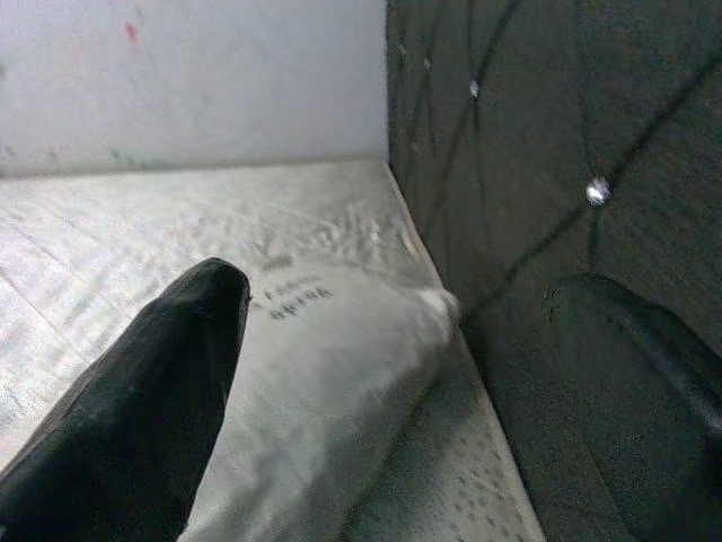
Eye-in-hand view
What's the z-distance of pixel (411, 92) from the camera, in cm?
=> 96.1cm.
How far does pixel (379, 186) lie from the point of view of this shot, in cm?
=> 121.9cm.
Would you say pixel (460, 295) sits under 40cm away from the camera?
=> No.
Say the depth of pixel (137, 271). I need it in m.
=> 0.910m.
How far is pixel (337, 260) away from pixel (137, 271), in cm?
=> 39.9cm.
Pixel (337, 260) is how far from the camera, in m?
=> 0.929m.
